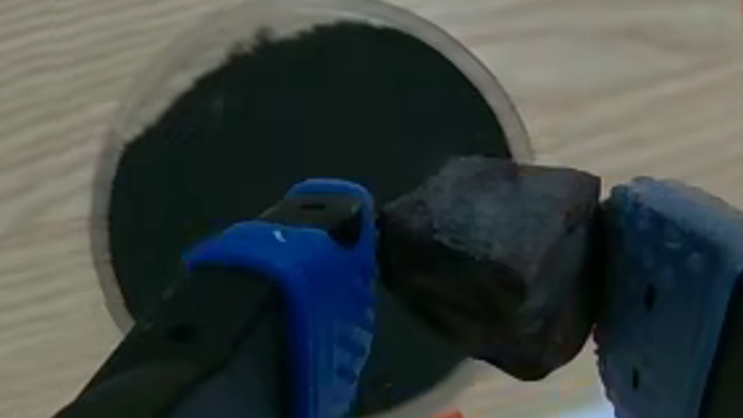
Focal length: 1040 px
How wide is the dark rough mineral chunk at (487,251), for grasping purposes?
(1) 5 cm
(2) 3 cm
2
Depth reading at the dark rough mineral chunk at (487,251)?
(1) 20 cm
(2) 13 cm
2
